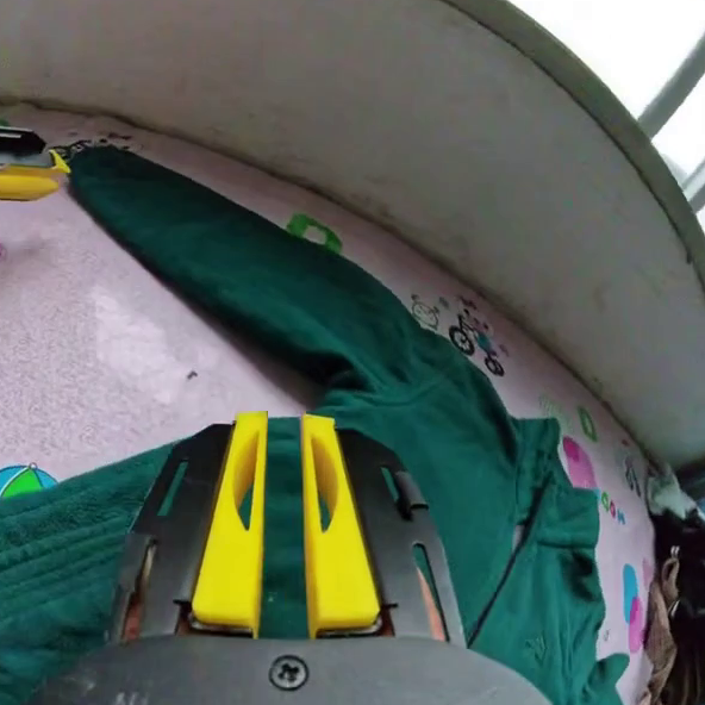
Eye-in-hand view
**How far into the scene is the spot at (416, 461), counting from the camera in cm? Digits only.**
30.7

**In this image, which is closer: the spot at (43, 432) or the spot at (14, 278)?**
spot at (43, 432)

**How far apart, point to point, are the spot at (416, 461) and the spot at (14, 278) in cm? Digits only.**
44.3

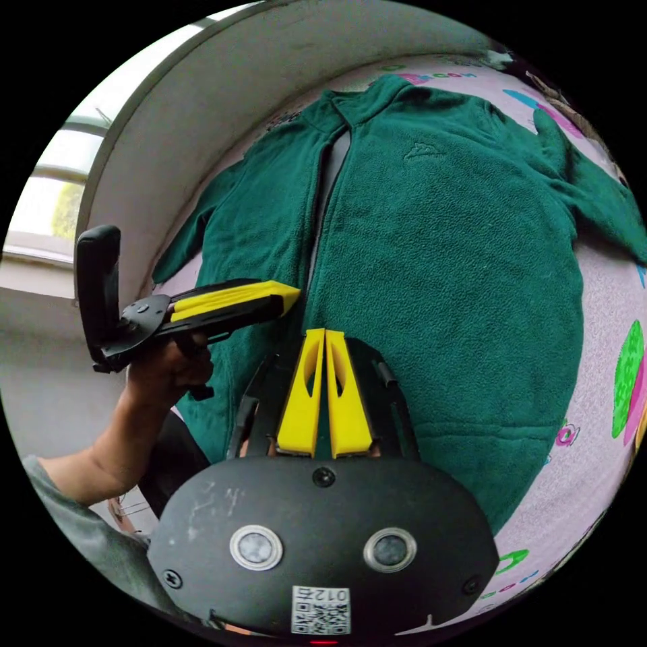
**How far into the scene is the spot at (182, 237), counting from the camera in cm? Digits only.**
42.1

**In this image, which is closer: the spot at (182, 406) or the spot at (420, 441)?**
spot at (420, 441)

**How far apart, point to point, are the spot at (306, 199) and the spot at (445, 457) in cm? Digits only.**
28.0

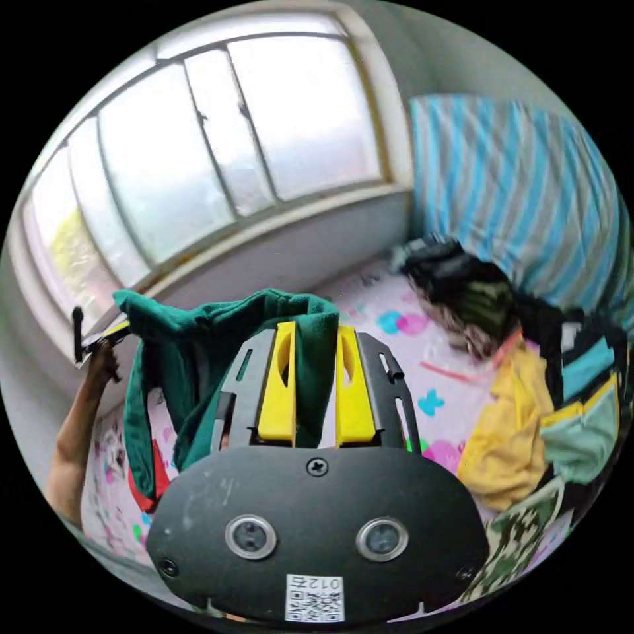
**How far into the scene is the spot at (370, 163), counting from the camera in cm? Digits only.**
94.7

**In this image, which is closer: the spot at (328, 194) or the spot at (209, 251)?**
spot at (209, 251)

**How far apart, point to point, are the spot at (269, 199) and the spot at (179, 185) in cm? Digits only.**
49.2

